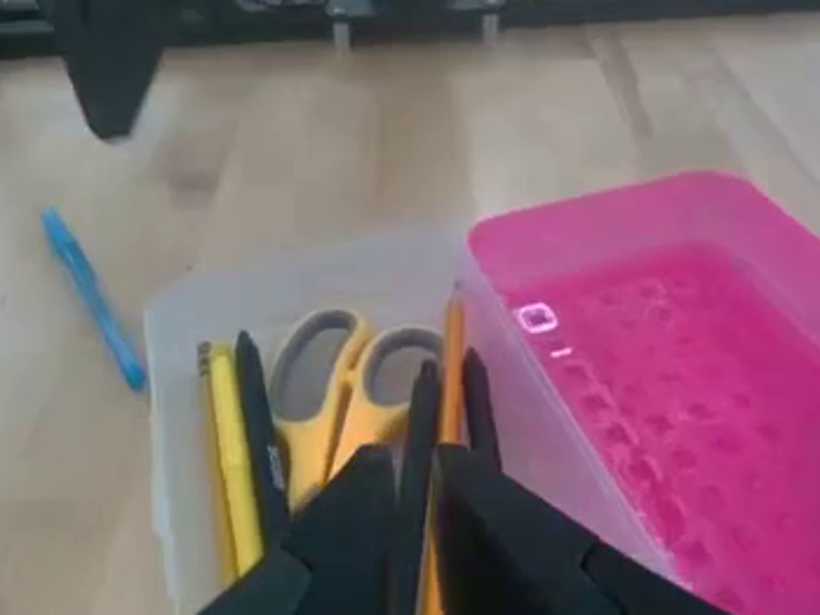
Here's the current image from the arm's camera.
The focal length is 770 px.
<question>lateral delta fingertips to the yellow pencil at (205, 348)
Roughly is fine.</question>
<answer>Estimate: 0.07m to the left.</answer>
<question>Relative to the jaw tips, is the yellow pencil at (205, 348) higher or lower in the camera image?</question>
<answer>The yellow pencil at (205, 348) is higher in the camera image.</answer>
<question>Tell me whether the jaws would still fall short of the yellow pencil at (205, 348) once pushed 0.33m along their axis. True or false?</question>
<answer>False</answer>
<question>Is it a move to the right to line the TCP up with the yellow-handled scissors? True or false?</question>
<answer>False</answer>
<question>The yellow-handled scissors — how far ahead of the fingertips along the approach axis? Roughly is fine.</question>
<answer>Something like 0.19m.</answer>
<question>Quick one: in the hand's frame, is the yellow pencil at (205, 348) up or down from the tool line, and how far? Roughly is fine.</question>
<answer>It's 0.05m down.</answer>
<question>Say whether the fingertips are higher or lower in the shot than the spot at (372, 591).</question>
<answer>The fingertips are higher in the shot.</answer>
